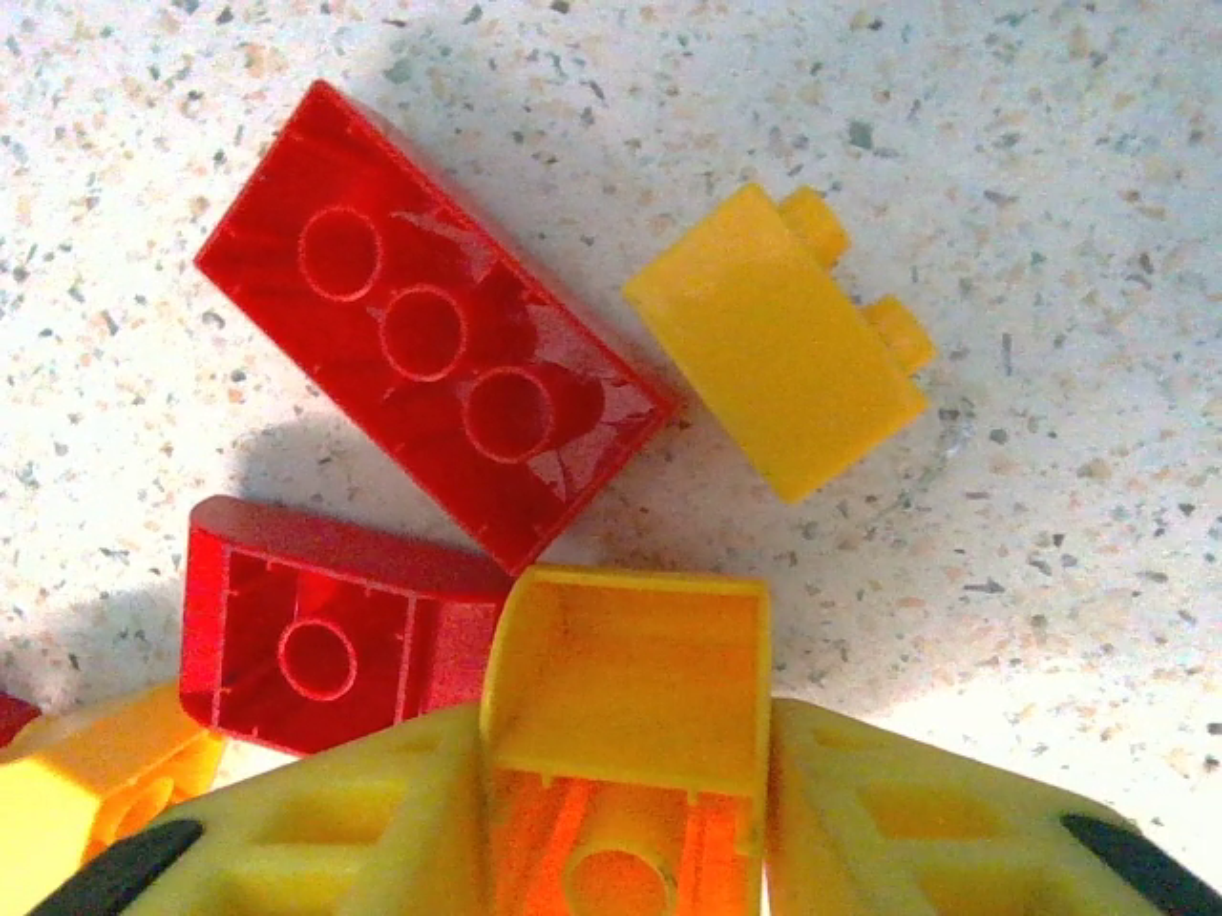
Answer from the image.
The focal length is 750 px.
(1) Mirror this picture across its horizontal midline: is the red lego at pixel 409,313 now left or right of centre?
Solution: Left.
(2) If the red lego at pixel 409,313 rolls and bumps the yellow lego at pixel 799,371, does the yellow lego at pixel 799,371 get pushed right or left as the camera sees it?
Solution: Right.
